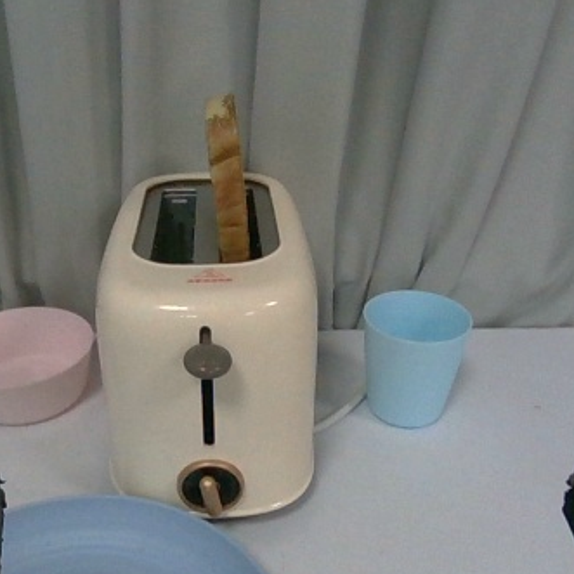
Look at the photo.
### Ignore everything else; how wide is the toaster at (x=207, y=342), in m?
0.120 meters or so.

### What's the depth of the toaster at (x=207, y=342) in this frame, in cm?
I'd say 35.8 centimeters.

